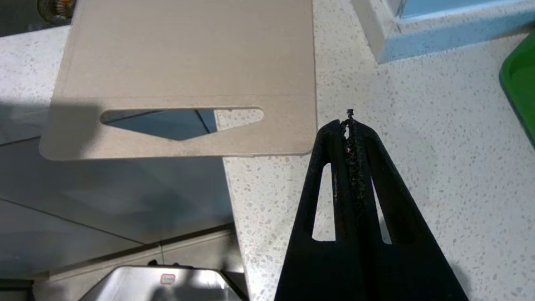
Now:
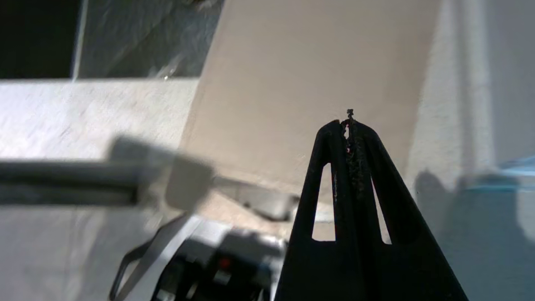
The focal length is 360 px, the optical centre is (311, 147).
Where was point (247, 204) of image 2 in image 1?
[149, 133]
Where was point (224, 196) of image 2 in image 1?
[119, 128]
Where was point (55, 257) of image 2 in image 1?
out of view
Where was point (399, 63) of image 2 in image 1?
out of view
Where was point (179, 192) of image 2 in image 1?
[59, 140]
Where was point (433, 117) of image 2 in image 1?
[329, 11]
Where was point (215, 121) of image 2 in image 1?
[97, 58]
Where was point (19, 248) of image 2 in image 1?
out of view
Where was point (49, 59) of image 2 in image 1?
out of view
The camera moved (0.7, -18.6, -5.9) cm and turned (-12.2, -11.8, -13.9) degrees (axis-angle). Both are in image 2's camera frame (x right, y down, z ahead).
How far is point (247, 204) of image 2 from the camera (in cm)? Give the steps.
In image 1: (149, 133)
Lens distortion: small
With the camera's turn undone = (149, 133) rotated by (12.2, 11.8, 13.9) degrees = (243, 29)
Parallax in y = 29 - 204 = -175 px
Pixels from centre = 29 - 147 = -118 px
Depth = (focal length × move down - pixels from centre × move ahead) / parallax = (360 × (-18.6) - (-118) × (-5.9)) / (-175) = (-6696 - 696.2) / (-175) = -7392.2 / (-175) = 42.2 cm
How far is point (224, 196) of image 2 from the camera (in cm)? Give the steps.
In image 1: (119, 128)
Lens distortion: small
With the camera's turn undone = (119, 128) rotated by (12.2, 11.8, 13.9) degrees = (218, 18)
Parallax in y = 18 - 196 = -178 px
Pixels from centre = 18 - 147 = -129 px
Depth = (focal length × move down - pixels from centre × move ahead) / parallax = (360 × (-18.6) - (-129) × (-5.9)) / (-178) = (-6696 - 761.1) / (-178) = -7457.1 / (-178) = 41.9 cm
